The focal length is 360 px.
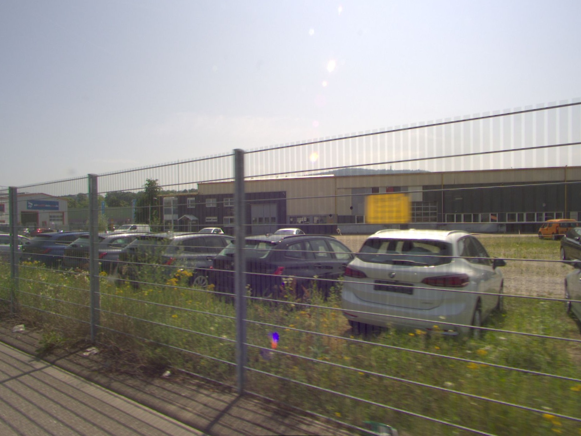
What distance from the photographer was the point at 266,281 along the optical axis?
5.26m

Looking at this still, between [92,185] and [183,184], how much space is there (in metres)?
1.77

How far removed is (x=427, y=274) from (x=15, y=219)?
21.0ft

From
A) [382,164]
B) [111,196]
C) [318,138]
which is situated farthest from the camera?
[111,196]

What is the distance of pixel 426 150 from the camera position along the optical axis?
2225mm

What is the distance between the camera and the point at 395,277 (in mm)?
4533

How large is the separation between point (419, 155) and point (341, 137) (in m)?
0.54

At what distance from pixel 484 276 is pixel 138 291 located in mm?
5873

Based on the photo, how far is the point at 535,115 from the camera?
1947 mm

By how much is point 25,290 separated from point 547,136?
709cm

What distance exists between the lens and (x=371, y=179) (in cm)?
5244

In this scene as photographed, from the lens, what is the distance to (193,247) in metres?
3.47

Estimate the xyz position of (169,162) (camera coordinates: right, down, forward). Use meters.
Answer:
(-1.22, -0.54, 3.62)

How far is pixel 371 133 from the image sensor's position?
2450mm

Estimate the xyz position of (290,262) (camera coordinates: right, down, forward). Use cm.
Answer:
(0, 34, 278)

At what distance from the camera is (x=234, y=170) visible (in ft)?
10.3

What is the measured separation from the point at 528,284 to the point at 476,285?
711cm

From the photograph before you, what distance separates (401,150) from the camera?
2.33m

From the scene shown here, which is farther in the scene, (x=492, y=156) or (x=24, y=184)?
(x=24, y=184)

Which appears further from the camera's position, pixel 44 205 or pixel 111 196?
pixel 44 205

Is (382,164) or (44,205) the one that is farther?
(44,205)

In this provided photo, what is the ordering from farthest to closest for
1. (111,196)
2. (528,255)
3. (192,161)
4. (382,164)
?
(528,255) > (111,196) > (192,161) > (382,164)

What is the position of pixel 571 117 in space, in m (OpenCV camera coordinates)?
(1.45, -0.50, 1.85)
